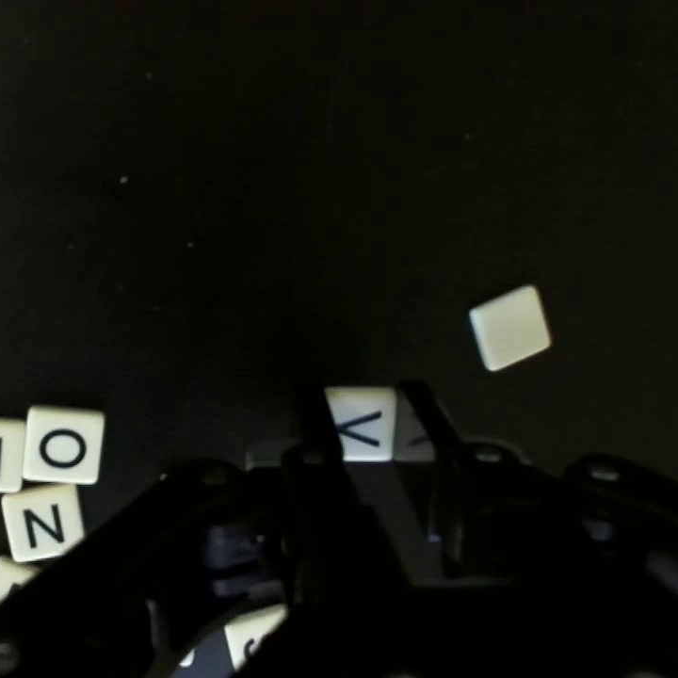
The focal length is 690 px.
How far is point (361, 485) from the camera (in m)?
0.197
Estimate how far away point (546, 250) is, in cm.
19.1
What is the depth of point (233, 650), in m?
0.200
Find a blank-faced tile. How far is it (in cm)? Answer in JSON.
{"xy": [511, 329], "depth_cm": 19.3}
